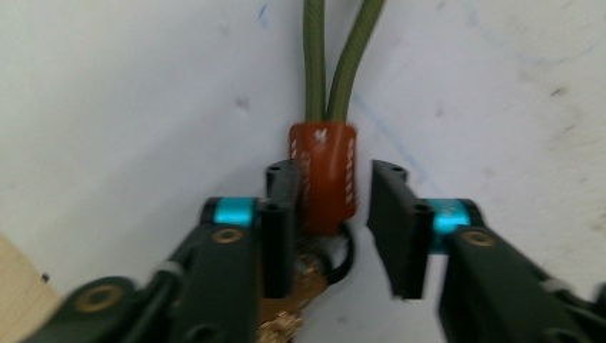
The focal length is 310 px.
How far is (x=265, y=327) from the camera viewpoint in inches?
3.75

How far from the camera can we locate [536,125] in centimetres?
11.8

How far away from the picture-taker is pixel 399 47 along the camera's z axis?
115 mm

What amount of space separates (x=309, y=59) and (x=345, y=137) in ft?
0.113

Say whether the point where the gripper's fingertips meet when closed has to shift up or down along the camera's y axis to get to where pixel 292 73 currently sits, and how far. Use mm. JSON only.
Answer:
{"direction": "up", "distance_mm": 42}

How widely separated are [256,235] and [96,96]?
8.7 centimetres

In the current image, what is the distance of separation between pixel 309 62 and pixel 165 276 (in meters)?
0.079

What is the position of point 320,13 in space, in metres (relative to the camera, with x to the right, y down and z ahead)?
(0.006, -0.046, 0.089)

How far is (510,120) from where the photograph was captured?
0.386 ft

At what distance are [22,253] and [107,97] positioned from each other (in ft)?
0.215

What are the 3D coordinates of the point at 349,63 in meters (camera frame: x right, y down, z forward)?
(0.016, -0.036, 0.104)

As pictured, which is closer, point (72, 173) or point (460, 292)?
point (460, 292)

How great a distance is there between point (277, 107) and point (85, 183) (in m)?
0.076

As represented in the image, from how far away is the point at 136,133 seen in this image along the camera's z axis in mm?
113

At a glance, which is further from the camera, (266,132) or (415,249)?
(266,132)

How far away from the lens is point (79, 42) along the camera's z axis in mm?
111

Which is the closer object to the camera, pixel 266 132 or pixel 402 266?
pixel 402 266

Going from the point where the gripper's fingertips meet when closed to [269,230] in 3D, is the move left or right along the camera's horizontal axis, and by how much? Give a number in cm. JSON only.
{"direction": "left", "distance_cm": 1.8}

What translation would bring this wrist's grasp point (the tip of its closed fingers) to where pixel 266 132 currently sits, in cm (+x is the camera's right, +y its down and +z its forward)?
(-2.4, -2.1, 0.2)

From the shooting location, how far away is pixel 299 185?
0.089 metres

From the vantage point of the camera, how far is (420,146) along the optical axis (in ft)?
0.382

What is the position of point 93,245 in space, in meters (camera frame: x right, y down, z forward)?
(-0.077, 0.028, 0.114)

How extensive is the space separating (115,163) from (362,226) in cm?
9.4

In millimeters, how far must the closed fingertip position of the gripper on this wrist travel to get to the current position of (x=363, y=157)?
17

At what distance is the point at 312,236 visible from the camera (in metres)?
0.095
